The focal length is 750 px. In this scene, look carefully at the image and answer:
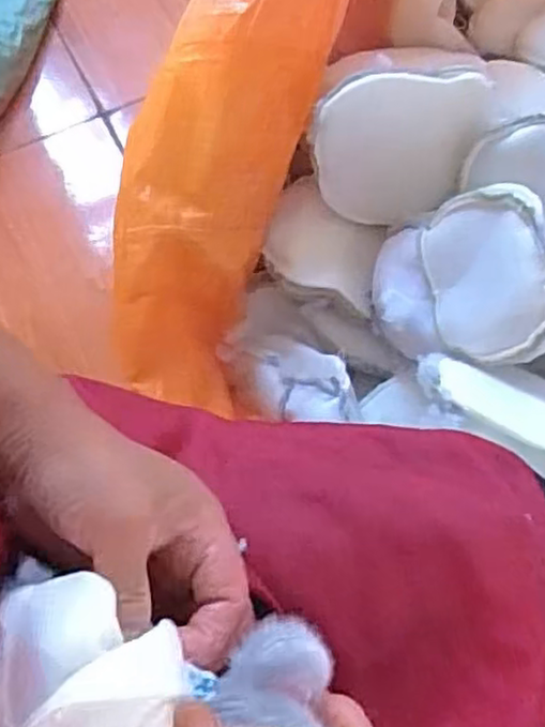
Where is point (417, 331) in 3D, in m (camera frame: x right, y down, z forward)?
(0.121, -0.028, 0.625)

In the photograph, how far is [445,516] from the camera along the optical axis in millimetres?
418

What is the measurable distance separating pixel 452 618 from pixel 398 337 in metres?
0.291

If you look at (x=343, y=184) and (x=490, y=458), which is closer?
(x=490, y=458)

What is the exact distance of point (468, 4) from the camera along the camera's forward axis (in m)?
0.777

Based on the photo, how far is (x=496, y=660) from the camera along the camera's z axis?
37.6 centimetres

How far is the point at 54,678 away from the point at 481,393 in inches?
16.74

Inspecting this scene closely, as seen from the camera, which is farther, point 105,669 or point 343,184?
point 343,184

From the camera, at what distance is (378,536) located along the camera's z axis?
1.346ft

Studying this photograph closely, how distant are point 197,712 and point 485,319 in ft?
1.298

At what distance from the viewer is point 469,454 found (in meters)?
0.478

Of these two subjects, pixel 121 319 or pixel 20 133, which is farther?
pixel 20 133

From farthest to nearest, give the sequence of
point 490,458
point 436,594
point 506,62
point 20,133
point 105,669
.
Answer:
point 20,133 > point 506,62 > point 490,458 > point 436,594 > point 105,669

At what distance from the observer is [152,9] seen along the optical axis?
47.20 inches

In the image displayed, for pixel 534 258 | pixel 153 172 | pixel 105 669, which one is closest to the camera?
pixel 105 669

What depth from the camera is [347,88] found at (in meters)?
0.592

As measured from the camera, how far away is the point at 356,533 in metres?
0.411

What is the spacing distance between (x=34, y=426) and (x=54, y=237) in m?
0.738

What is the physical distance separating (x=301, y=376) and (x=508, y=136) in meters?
0.262

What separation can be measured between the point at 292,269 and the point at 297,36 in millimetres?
206

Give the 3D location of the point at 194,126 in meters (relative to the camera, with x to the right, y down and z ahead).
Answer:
(-0.066, -0.199, 0.612)

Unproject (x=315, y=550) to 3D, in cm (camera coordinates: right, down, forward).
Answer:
(2.3, 9.8, 40.6)

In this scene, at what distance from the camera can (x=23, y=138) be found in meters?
1.055
